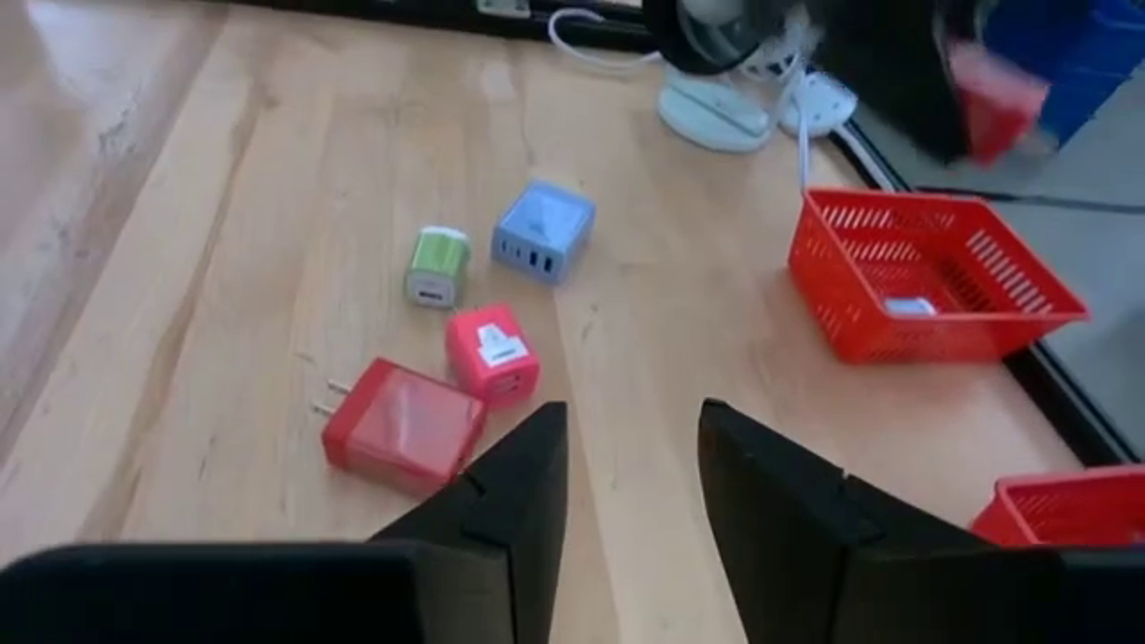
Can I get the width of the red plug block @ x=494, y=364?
about 36 millimetres
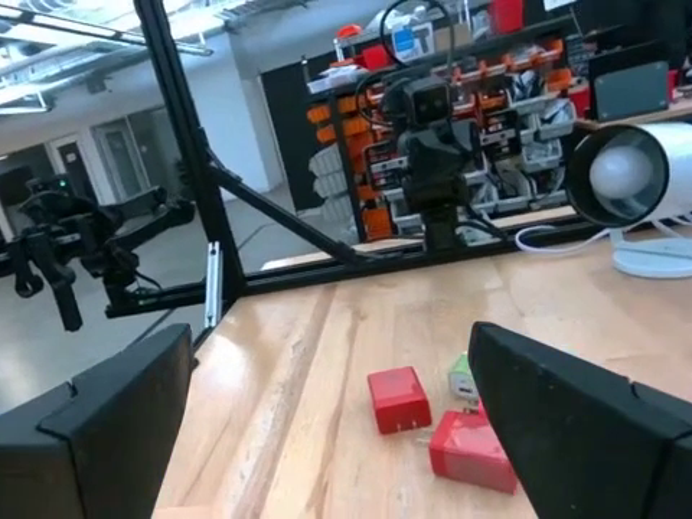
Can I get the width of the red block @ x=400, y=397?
about 42 millimetres
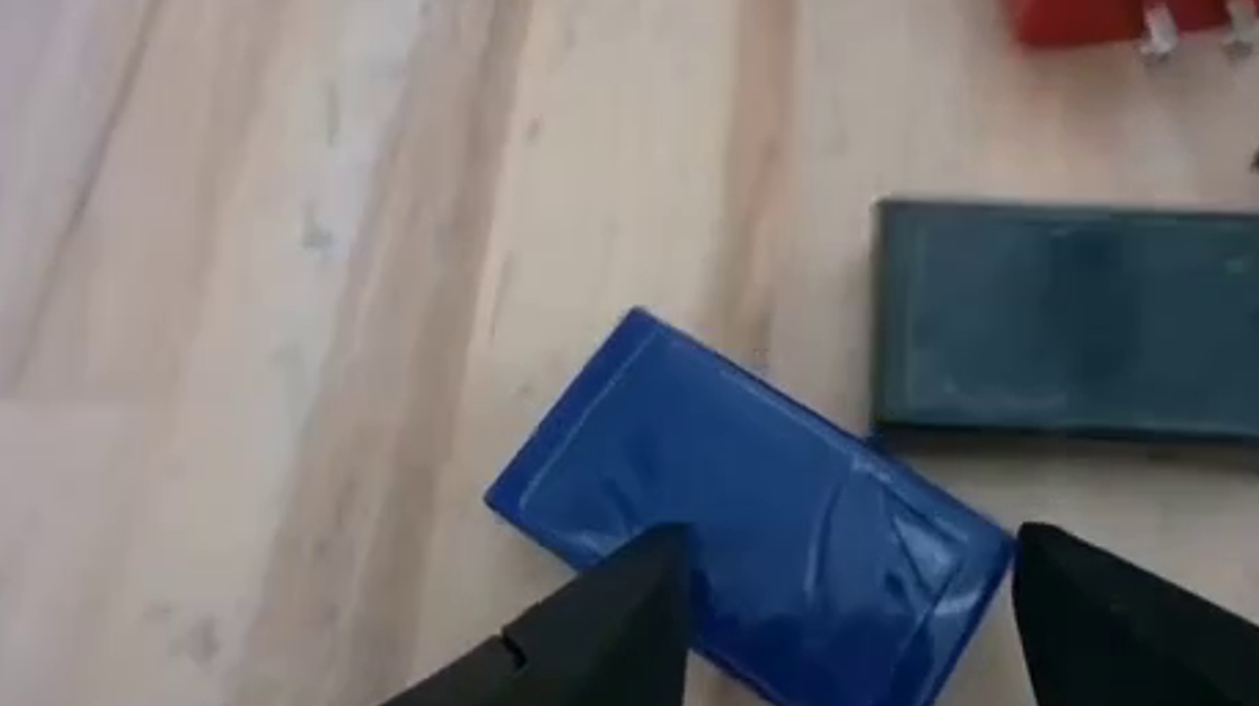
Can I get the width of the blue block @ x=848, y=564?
about 27 millimetres
